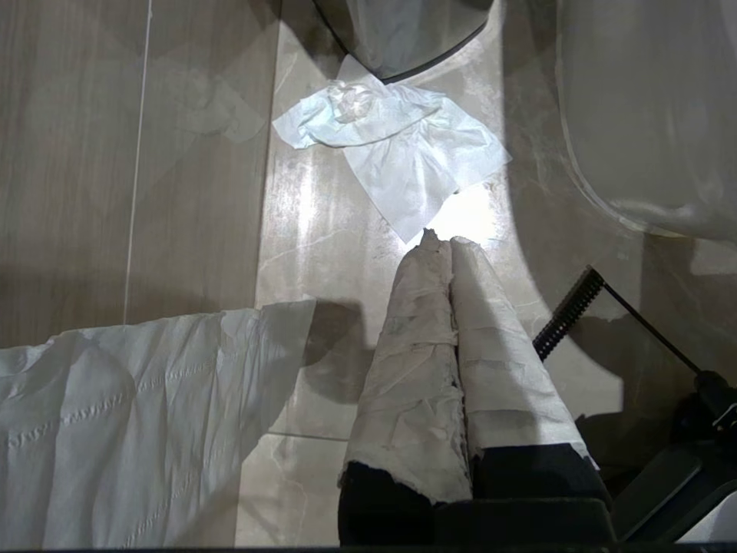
estimated depth of the spot at 299,242 (inches) = 24.4
camera depth of the spot at 1,150 (inches) = 9.7
farther of the spot at 58,395 and the spot at 679,54 = spot at 679,54
depth to the spot at 552,207 (inches) = 23.9
direct distance the spot at 1,150–the spot at 526,28 (inches) = 22.6
viewer distance to the spot at 526,28 (inches) = 23.9
viewer distance to the spot at 575,125 (inches) = 22.9
